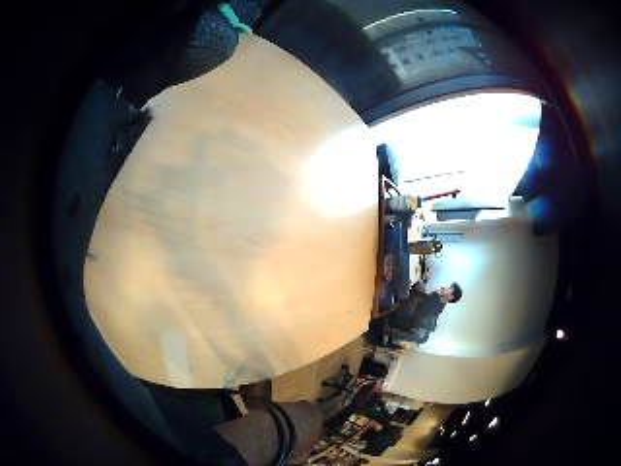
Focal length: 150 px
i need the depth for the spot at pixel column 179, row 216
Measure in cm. 14.8
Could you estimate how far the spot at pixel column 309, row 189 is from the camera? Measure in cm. 31.3
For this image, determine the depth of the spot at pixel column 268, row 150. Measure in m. 0.254
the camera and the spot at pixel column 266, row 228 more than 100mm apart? Yep.
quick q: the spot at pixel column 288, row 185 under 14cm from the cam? Nope.
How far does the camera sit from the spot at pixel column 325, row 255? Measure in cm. 32.2
